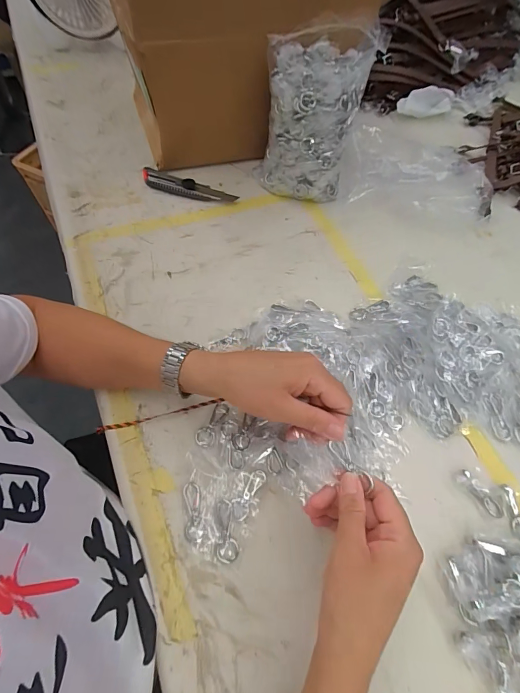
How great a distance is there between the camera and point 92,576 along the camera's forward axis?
0.30 meters

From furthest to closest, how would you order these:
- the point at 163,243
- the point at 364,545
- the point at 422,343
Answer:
the point at 163,243, the point at 422,343, the point at 364,545

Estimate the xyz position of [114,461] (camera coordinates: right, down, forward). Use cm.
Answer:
(-15.9, 12.6, 41.2)

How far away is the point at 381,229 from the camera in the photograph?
1.991ft

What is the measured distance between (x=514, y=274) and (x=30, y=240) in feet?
6.37

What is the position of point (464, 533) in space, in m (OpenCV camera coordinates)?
(0.218, 0.199, 0.400)

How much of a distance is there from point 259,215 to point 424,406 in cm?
39.8

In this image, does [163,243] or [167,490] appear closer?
[167,490]

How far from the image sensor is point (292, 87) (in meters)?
0.52

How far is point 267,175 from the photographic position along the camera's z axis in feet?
2.06

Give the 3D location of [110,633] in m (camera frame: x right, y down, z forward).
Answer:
(-0.119, 0.228, 0.298)

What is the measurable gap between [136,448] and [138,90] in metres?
0.71

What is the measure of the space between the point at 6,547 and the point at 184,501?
0.19 metres

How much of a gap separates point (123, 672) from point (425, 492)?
0.33 meters

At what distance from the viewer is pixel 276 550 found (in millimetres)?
383

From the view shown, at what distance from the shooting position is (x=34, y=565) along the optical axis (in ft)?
0.82

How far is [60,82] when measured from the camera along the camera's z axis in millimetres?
798

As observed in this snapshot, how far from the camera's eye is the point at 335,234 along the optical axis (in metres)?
0.61

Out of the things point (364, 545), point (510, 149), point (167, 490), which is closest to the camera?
point (364, 545)

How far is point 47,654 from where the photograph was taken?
225 mm

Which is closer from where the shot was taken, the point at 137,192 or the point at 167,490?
the point at 167,490

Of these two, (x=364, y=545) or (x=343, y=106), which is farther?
(x=343, y=106)

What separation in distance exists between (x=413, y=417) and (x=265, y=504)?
0.21 m
